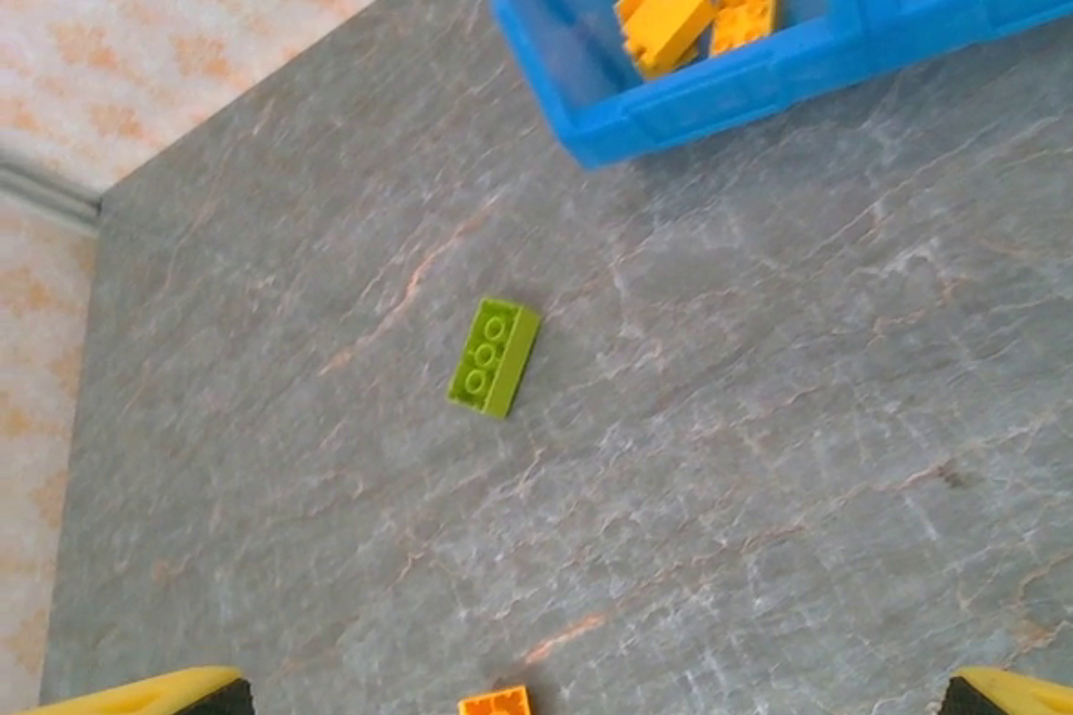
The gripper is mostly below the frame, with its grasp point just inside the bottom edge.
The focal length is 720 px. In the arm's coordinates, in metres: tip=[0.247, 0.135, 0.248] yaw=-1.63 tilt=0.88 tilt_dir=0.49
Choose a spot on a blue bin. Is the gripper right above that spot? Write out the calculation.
Blue bin: at (610, 117)
Spot straight below the gripper: (902, 646)
Offset right in the picture ~ -0.090 m
Offset up in the picture ~ 0.239 m
Picture right, in the arm's axes = (cos(yaw), sin(yaw)) = (cos(-1.63), sin(-1.63)) = (-0.059, -0.998)
Picture up, in the arm's axes = (-sin(yaw), cos(yaw)) = (0.998, -0.059)
Move = offset right * picture right + offset up * picture up = -0.090 * (-0.059, -0.998) + 0.239 * (0.998, -0.059) = (0.244, 0.076) m
New position = tip + move = (0.247, 0.135) + (0.244, 0.076) = (0.491, 0.211) m
Distance to move = sqrt(0.244**2 + 0.076**2) = 0.256 m
Lined up (within 0.02 m)? 0.256 >= 0.02, so no
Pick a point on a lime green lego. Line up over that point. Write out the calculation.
Lime green lego: at (484, 383)
Spot straight below the gripper: (902, 646)
Offset right in the picture ~ -0.201 m
Offset up in the picture ~ 0.140 m
Picture right, in the arm's axes = (cos(yaw), sin(yaw)) = (cos(-1.63), sin(-1.63)) = (-0.059, -0.998)
Picture up, in the arm's axes = (-sin(yaw), cos(yaw)) = (0.998, -0.059)
Move = offset right * picture right + offset up * picture up = -0.201 * (-0.059, -0.998) + 0.140 * (0.998, -0.059) = (0.152, 0.192) m
New position = tip + move = (0.247, 0.135) + (0.152, 0.192) = (0.399, 0.327) m
Distance to move = sqrt(0.152**2 + 0.192**2) = 0.245 m
Lined up before the move (within 0.02 m)? 0.245 >= 0.02, so no
